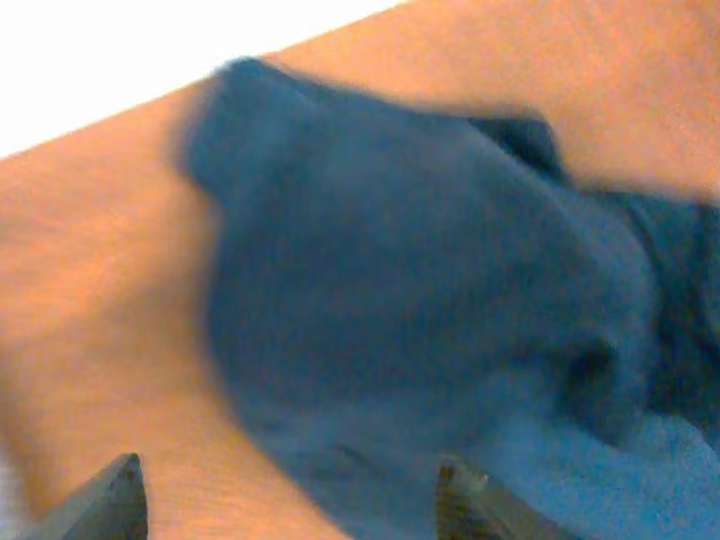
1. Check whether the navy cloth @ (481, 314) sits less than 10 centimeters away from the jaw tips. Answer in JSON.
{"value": false}
